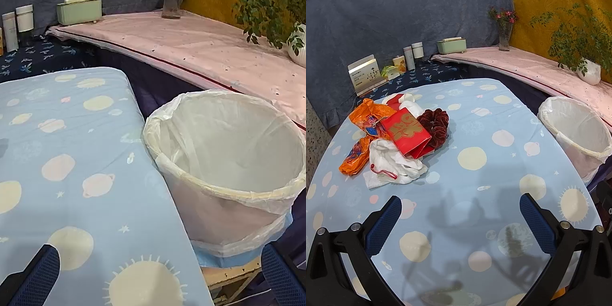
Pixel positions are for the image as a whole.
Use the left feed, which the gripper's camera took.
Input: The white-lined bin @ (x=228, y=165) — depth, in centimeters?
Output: I'd say 50.0 centimeters.
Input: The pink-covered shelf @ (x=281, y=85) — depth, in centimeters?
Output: I'd say 48.2 centimeters.
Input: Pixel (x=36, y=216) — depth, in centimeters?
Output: I'd say 24.3 centimeters.
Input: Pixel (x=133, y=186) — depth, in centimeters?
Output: I'd say 28.1 centimeters.
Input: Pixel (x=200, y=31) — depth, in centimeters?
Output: I'd say 86.3 centimeters.
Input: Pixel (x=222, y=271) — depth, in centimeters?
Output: I'd say 43.1 centimeters.
